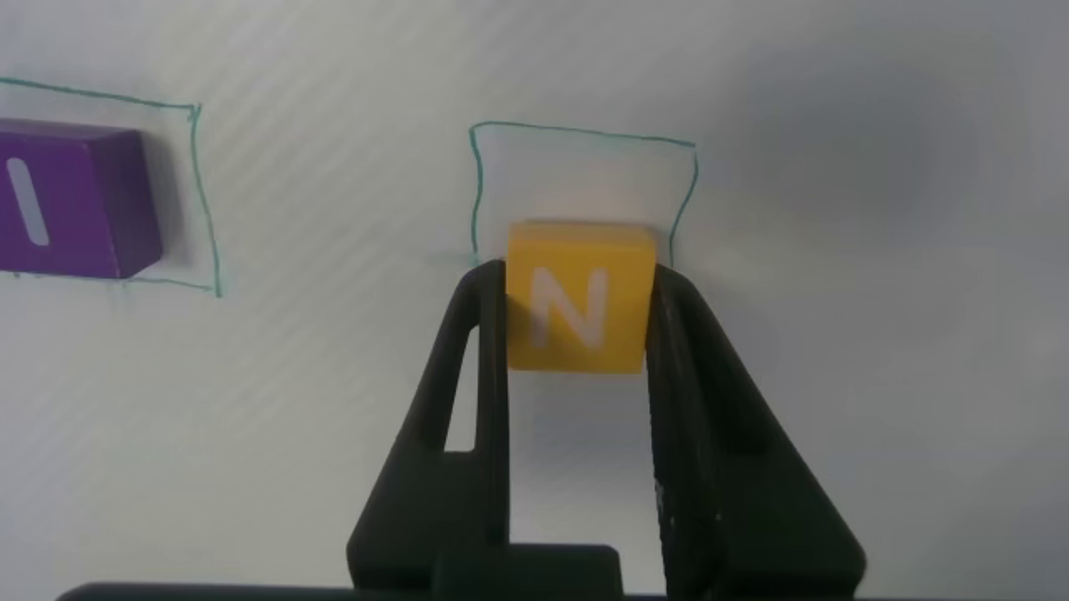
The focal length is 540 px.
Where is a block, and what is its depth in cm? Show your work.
Location: (79, 227)
Endpoints: (81, 126), (81, 276)
Size in pixels = 276 - 126 = 150 px
Actual size ≈ 3.1 cm
Depth = focal length · actual size / size in pixels = 540 · 3.1 / 150 = 11.2 cm
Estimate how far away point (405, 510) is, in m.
0.069
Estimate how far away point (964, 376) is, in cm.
14.6
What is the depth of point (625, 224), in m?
0.126
